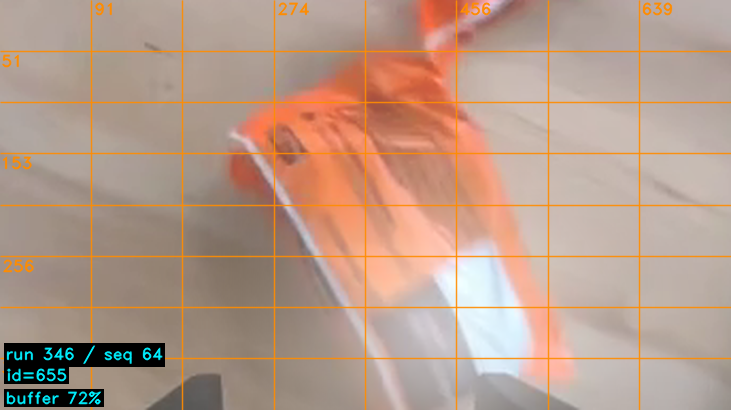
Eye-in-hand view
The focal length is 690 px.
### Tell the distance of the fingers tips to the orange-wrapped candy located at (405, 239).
roughly 4.2 cm

